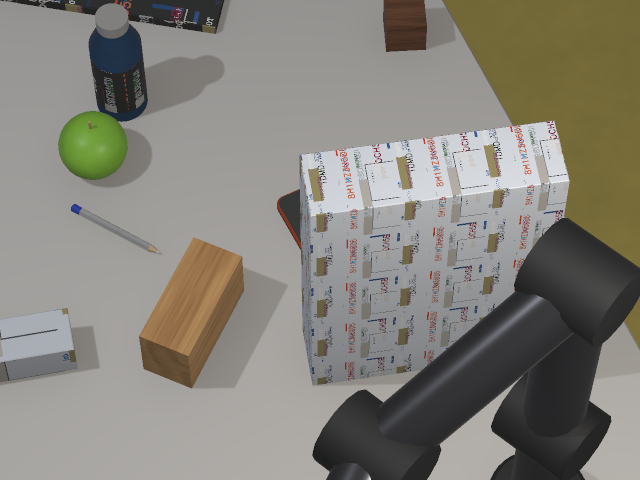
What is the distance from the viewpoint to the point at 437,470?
84.55 inches

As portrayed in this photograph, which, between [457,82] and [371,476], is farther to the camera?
[457,82]

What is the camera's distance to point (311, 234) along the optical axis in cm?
196.0

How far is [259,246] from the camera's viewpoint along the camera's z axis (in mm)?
2262

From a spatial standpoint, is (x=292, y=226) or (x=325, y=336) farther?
(x=292, y=226)

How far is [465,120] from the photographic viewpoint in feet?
7.650

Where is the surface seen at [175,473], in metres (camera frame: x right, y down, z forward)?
(-0.126, 0.204, 2.147)

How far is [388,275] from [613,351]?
276 millimetres

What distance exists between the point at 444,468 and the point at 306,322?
0.576 ft

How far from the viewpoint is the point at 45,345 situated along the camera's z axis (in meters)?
2.168

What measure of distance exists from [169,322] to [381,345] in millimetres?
187

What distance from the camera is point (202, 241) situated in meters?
2.193

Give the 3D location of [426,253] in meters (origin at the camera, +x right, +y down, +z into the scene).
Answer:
(0.087, 0.011, 2.016)

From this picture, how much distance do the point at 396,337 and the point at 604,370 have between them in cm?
20.0

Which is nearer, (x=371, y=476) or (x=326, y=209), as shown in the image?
(x=371, y=476)

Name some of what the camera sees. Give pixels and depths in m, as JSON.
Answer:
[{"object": "bottle", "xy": [117, 64], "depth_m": 2.250}, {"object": "block", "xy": [192, 312], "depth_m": 2.157}]

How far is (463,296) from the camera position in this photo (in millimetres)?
2090

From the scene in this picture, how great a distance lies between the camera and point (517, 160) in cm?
196.0
